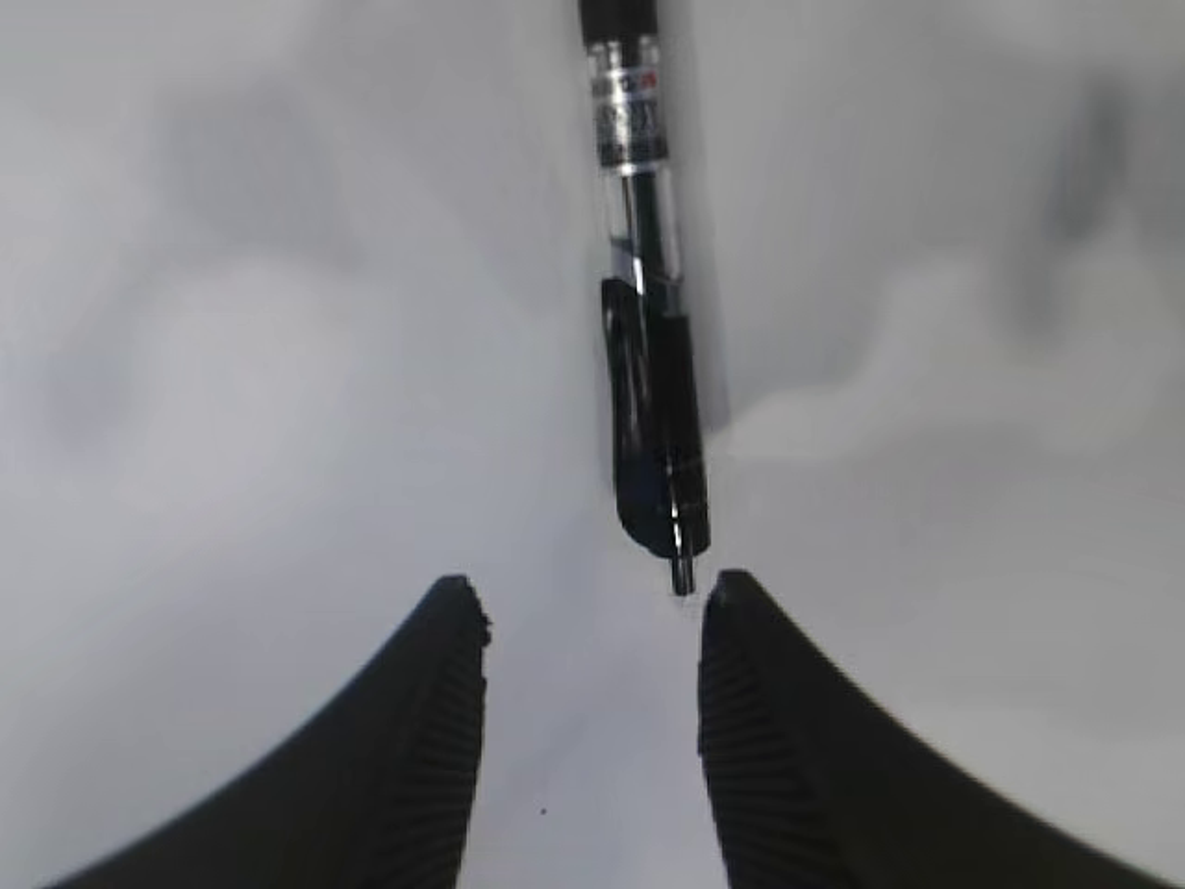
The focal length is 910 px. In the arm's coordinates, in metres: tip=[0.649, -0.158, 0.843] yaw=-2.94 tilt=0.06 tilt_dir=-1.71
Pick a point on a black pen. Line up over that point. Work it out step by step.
Black pen: pixel (660, 480)
Where the gripper would land: (577, 465)
Offset right in the image ≈ 0.015 m
Offset up in the image ≈ 0.001 m
Image right, in the arm's axes = (cos(yaw), sin(yaw)) = (cos(-2.94), sin(-2.94)) = (-0.980, -0.200)
Image up, in the arm's axes = (-sin(yaw), cos(yaw)) = (0.200, -0.980)
Move = offset right * image right + offset up * image up = 0.015 * (-0.980, -0.200) + 0.001 * (0.200, -0.980) = (-0.014, -0.004) m
Target = tip + move = (0.649, -0.158) + (-0.014, -0.004) = (0.635, -0.162) m
Distance to move = sqrt((-0.014)^2 + (-0.004)^2) = 0.015 m
Lined up before moving (within 0.02 m)? 0.015 < 0.02, so yes
